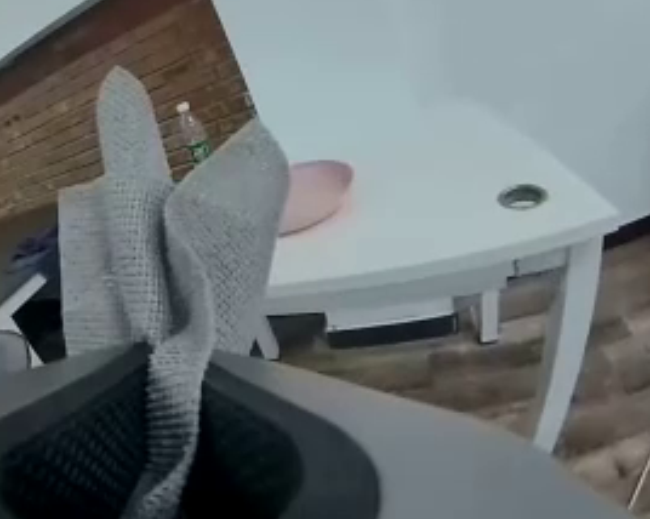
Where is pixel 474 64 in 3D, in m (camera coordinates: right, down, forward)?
(0.475, -0.532, 1.039)

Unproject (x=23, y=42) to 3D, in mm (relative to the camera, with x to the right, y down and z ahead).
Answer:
(-978, -725, 794)

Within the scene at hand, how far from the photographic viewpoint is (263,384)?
0.090 meters

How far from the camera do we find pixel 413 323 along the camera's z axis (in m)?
1.297

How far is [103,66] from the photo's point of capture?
0.991m

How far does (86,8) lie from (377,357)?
1.530 meters

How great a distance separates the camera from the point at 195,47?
988mm

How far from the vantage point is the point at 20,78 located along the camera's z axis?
38.39 inches

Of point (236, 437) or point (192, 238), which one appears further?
point (192, 238)

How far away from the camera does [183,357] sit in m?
0.097

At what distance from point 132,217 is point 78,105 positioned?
1.394m

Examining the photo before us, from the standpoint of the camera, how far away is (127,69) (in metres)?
1.007

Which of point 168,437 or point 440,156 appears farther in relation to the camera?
point 440,156

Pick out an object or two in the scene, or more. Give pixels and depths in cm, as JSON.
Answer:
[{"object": "grey cloth", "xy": [166, 214], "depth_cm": 10.4}]

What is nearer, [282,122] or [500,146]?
[500,146]

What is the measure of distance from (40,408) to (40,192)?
173.5 centimetres

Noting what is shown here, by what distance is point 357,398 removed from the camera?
8.8 centimetres

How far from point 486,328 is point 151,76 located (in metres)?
1.363
